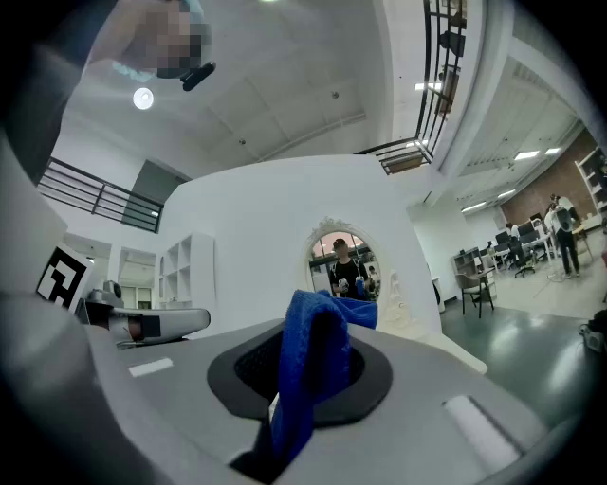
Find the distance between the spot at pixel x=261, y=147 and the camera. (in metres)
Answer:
4.11 m
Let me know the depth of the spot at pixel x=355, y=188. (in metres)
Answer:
0.93 m
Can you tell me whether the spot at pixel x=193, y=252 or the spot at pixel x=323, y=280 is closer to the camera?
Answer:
The spot at pixel x=323, y=280
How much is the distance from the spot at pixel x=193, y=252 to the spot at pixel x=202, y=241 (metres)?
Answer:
0.17 m
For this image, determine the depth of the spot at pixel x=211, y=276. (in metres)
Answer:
1.26 m
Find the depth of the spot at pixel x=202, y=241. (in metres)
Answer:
1.26 m
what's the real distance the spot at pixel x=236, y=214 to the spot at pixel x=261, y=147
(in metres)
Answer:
4.11 m
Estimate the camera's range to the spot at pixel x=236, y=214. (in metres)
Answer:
1.34 m
